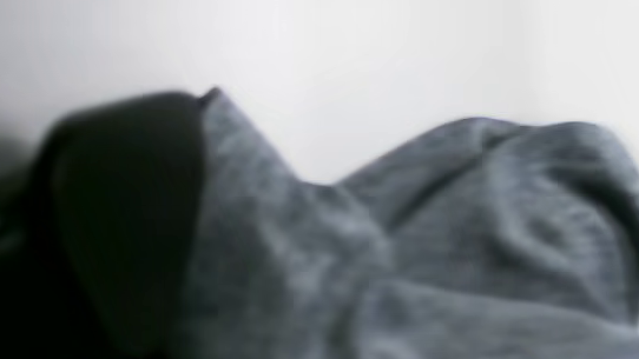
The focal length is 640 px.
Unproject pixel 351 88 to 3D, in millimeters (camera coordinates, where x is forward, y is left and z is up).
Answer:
(177, -10, 25)

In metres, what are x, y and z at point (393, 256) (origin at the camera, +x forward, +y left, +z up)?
(0.186, -0.022, -0.022)

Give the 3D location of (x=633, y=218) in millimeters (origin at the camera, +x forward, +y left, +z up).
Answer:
(240, -126, -16)

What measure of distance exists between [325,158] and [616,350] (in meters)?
0.149

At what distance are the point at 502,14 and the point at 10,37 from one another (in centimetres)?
14.6

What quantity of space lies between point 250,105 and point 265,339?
56 millimetres

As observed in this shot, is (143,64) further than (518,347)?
No

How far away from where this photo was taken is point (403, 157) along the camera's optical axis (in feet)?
0.617

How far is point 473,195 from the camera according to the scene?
0.656 ft

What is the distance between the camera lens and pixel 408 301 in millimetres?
189

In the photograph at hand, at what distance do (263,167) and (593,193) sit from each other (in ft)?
0.461

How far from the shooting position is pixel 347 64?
176mm

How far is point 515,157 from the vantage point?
0.695 feet

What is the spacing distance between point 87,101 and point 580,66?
181 millimetres

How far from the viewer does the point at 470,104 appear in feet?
0.672

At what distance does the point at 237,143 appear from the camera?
0.502ft

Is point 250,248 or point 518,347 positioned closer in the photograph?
point 250,248

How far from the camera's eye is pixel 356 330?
173mm

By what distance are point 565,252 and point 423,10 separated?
104 millimetres

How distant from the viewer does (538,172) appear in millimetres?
219
